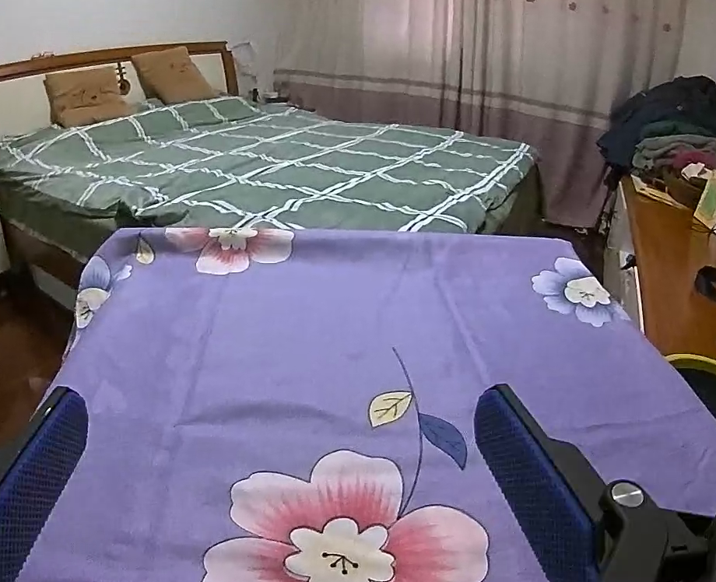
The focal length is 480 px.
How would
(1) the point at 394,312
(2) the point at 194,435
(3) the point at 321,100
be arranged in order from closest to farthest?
(2) the point at 194,435 < (1) the point at 394,312 < (3) the point at 321,100

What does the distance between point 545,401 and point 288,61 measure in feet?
11.93

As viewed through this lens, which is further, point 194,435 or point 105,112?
point 105,112

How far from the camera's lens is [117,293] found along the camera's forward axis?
0.49 metres

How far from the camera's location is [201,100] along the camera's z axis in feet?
8.22

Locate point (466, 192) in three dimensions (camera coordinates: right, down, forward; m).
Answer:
(0.350, -0.305, 1.472)

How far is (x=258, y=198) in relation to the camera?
1.31 m

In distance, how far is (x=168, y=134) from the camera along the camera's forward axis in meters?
2.13

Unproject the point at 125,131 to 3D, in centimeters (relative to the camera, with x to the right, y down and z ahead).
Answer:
(-107.6, -75.1, 196.9)

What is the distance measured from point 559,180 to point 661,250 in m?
1.78

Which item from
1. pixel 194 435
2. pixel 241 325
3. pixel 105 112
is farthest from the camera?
pixel 105 112

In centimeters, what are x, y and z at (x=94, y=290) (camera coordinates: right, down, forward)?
(-32.3, 0.3, 52.7)

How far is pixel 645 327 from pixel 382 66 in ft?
9.41

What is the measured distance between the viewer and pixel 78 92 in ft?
6.41

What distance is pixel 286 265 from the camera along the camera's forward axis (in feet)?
1.91

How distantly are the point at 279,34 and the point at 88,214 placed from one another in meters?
2.76

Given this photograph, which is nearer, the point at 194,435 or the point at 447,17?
the point at 194,435

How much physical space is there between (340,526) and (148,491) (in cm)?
12.8

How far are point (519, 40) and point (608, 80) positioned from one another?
63.3 cm

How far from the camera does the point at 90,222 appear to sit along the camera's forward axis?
128.6cm

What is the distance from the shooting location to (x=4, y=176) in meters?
1.53

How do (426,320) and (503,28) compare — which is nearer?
(426,320)

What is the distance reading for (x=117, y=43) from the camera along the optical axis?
2226mm
